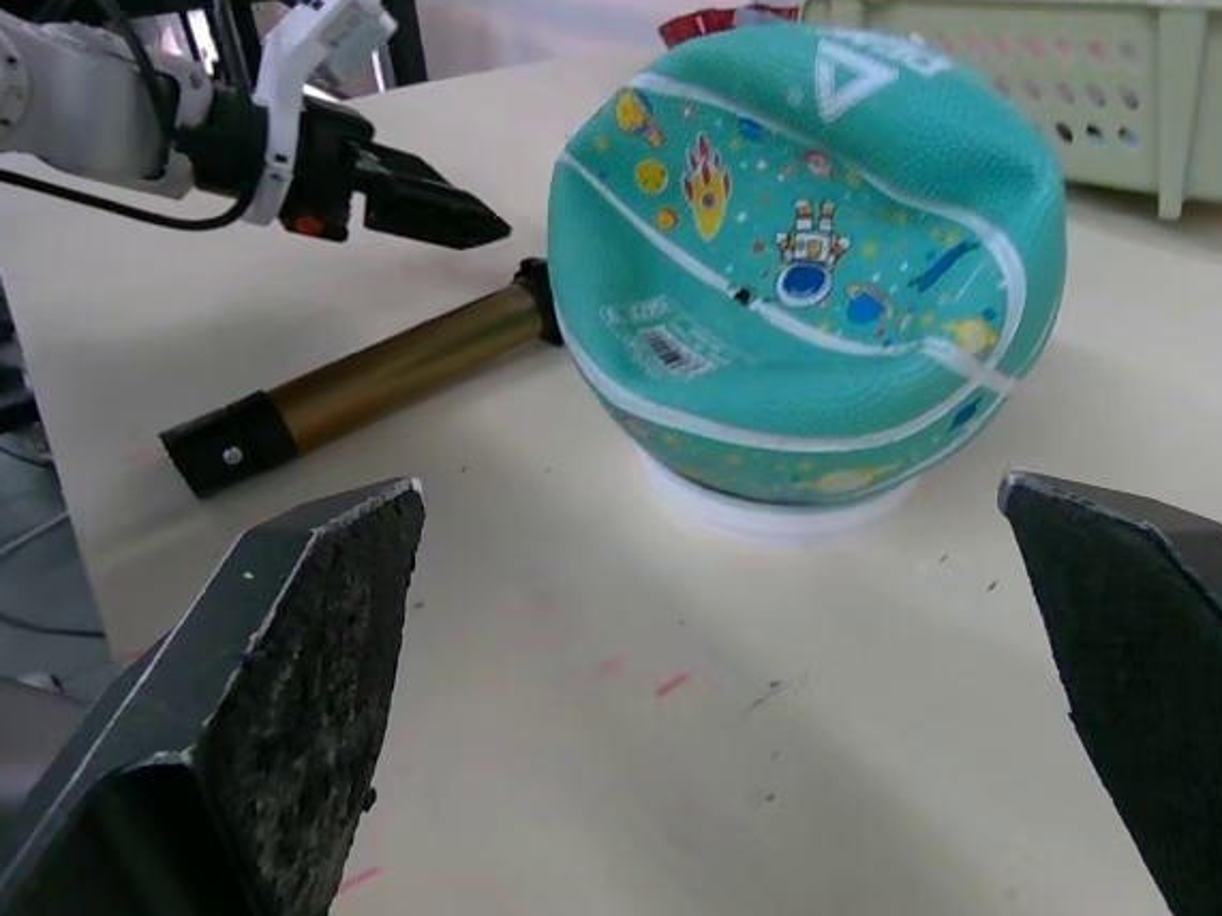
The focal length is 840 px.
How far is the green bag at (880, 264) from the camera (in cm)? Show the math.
Real span ~ 16.9 cm
Opposite edges: (551, 264), (1064, 264)
Span in the image = 1064 - 551 = 513 px
Distance from the camera = focal length * real span / span in the image = 840 * 16.9 / 513 = 27.7 cm
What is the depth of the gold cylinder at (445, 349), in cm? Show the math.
Real span ~ 12.6 cm
Opposite edges: (284, 422), (538, 308)
Span in the image = sqrt((538 - 284)**2 + (422 - 308)**2) = 278 px
Distance from the camera = focal length * real span / span in the image = 840 * 12.6 / 278 = 38.1 cm
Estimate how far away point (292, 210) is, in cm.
39.7
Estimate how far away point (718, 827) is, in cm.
21.7
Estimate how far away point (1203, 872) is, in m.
0.068
